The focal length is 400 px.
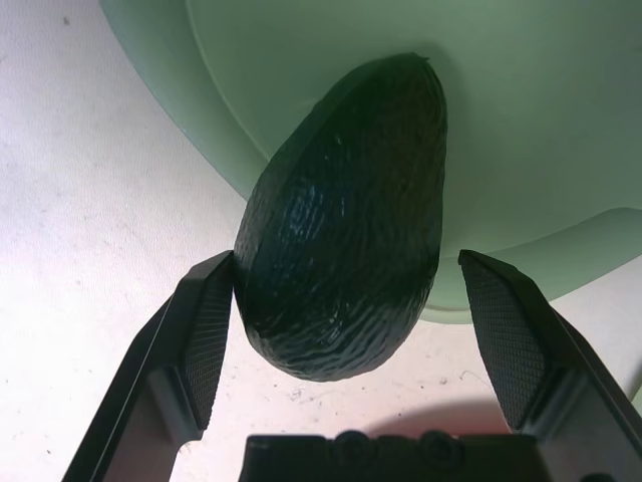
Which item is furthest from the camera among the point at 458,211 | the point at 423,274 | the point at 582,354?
the point at 458,211

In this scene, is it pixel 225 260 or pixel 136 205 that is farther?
pixel 136 205

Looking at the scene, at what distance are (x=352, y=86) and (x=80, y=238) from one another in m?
0.126

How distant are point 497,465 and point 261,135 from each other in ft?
0.367

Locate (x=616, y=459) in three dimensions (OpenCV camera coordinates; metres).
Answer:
(0.051, 0.037, 0.066)

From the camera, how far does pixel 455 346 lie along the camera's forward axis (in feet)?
0.553

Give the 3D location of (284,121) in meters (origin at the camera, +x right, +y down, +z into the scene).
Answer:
(-0.010, -0.040, 0.131)

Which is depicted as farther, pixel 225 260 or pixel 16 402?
pixel 16 402

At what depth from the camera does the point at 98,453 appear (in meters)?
0.062

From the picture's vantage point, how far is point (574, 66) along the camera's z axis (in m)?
0.116

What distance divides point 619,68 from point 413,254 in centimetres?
8.6

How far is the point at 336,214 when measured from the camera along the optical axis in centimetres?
9.3

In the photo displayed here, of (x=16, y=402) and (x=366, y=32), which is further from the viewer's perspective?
(x=16, y=402)

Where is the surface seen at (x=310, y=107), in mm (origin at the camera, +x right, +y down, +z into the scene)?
(-2, -43, 127)

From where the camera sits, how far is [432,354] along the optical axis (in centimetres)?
17.2

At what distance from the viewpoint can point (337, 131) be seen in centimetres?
9.2

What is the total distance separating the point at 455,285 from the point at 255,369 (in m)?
0.098

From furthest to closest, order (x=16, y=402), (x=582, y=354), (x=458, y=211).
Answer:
(x=16, y=402) → (x=458, y=211) → (x=582, y=354)

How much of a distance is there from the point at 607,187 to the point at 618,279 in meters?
0.039

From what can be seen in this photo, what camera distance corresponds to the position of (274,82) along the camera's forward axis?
0.126m

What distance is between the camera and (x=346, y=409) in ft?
0.628

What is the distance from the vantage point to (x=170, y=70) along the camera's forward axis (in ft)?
0.416
